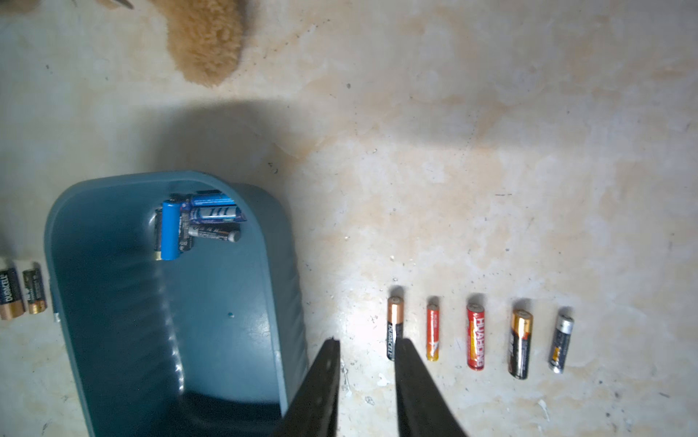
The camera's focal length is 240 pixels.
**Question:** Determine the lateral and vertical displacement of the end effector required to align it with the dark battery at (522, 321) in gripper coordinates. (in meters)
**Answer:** Move the gripper 0.123 meters right and 0.064 meters down.

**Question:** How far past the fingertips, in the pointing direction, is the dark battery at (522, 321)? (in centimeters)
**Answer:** About 7.4 centimeters, forward only.

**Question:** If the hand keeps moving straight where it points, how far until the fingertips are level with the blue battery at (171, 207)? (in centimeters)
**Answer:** Around 12.4 centimeters to go.

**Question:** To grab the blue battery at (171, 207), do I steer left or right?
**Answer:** Should be left.

